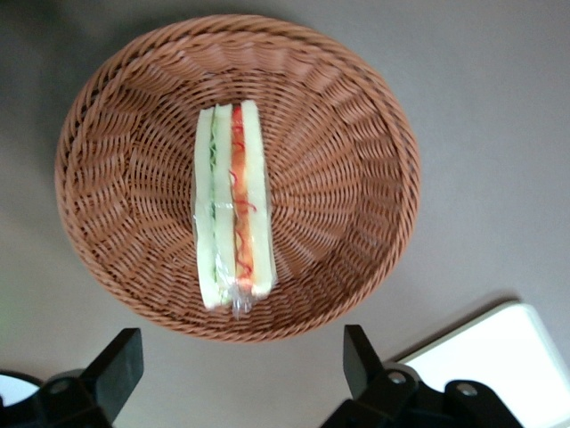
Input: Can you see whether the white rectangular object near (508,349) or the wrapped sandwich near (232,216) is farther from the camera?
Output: The white rectangular object.
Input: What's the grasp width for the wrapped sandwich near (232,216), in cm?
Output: 5.4 cm.
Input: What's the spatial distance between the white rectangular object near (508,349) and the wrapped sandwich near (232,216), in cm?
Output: 46.9 cm.
